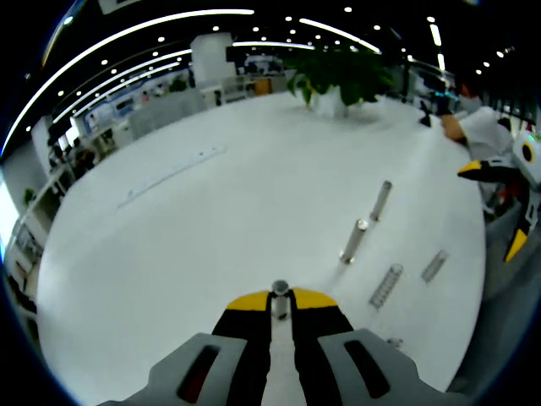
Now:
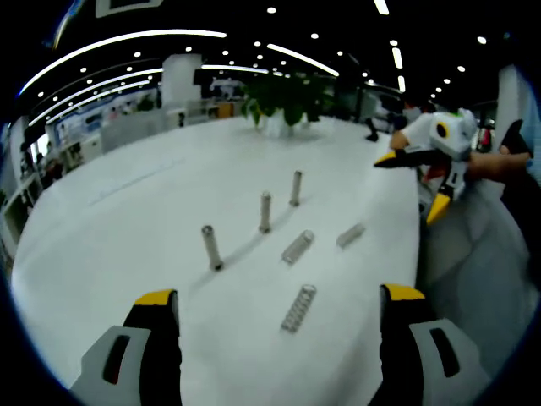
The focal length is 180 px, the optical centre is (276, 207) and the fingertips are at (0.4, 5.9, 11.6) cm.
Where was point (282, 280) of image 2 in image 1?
[373, 327]
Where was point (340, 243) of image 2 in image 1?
[425, 276]
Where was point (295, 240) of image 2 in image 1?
[384, 277]
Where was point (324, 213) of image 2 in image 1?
[406, 231]
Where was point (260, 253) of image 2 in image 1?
[343, 292]
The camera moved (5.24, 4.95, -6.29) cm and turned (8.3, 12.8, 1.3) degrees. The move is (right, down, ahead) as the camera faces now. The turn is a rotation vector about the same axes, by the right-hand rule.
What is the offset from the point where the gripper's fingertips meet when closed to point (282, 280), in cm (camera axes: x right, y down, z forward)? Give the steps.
In image 1: (373, 327)
Lens distortion: too large to triangulate
Depth by eye: about 18.2 cm
Right of the camera: about 0.7 cm
Down from the camera: about 7.8 cm
Offset = (right, down, depth) - fingertips = (0.7, 7.8, 18.2) - (0.4, 5.9, 11.6) = (0.3, 1.9, 6.6) cm
Would closing now pinch that exact spot? no
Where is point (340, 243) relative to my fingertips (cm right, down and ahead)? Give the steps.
In image 1: (425, 276)
Lens distortion: too large to triangulate
Depth by eye: about 22.3 cm
Right of the camera: about 8.4 cm
Down from the camera: about 4.7 cm
Offset = (right, down, depth) - fingertips = (8.4, 4.7, 22.3) - (0.4, 5.9, 11.6) = (8.0, -1.2, 10.7) cm
Would closing now pinch that exact spot? no
